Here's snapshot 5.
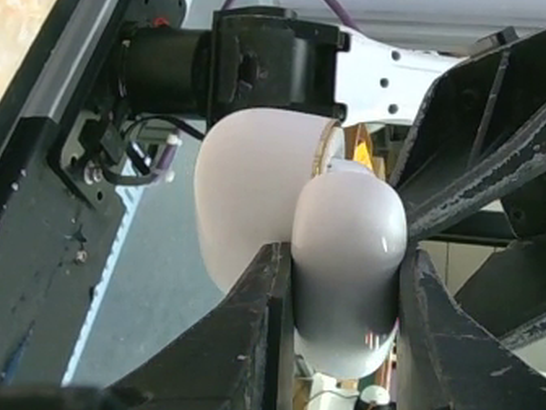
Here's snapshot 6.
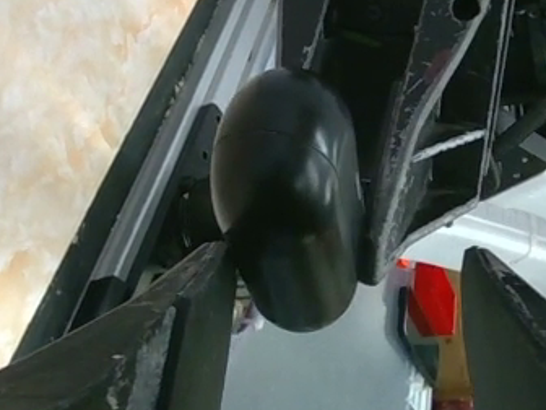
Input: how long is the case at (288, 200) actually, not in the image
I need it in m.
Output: 0.058 metres
